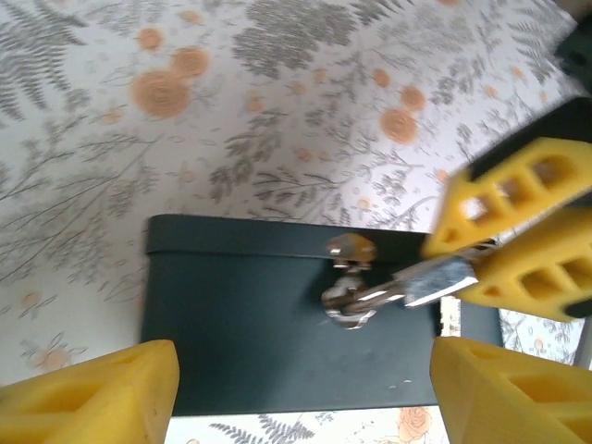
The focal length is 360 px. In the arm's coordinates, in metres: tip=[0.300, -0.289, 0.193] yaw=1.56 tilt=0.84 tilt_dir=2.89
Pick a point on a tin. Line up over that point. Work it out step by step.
Tin: at (260, 343)
Going straight down, the gripper lands at: (273, 355)
Gap right in the picture ≈ -0.006 m
Gap up in the picture ≈ 0.004 m
Picture right, in the arm's axes = (cos(yaw), sin(yaw)) = (cos(1.56), sin(1.56)) = (0.011, 1.000)
Picture up, in the arm's axes = (-sin(yaw), cos(yaw)) = (-1.000, 0.011)
Move = gap right · picture right + gap up · picture up = -0.006 · (0.011, 1.000) + 0.004 · (-1.000, 0.011) = (-0.004, -0.006) m
New position = tip + move = (0.300, -0.289) + (-0.004, -0.006) = (0.296, -0.295) m
Length of the move = √((-0.004)² + (-0.006)²) = 0.007 m
Already lined up (within 0.02 m)? 0.007 < 0.02, so yes
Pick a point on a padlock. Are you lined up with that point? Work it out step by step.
Padlock: at (435, 282)
Going straight down, the gripper lands at: (273, 355)
Gap right in the picture ≈ 0.053 m
Gap up in the picture ≈ 0.024 m
Picture right, in the arm's axes = (cos(yaw), sin(yaw)) = (cos(1.56), sin(1.56)) = (0.011, 1.000)
Picture up, in the arm's axes = (-sin(yaw), cos(yaw)) = (-1.000, 0.011)
Move = gap right · picture right + gap up · picture up = 0.053 · (0.011, 1.000) + 0.024 · (-1.000, 0.011) = (-0.023, 0.053) m
New position = tip + move = (0.300, -0.289) + (-0.023, 0.053) = (0.277, -0.236) m
Length of the move = √((-0.023)² + 0.053²) = 0.058 m
Lined up (within 0.02 m)? 0.058 ≥ 0.02, so no
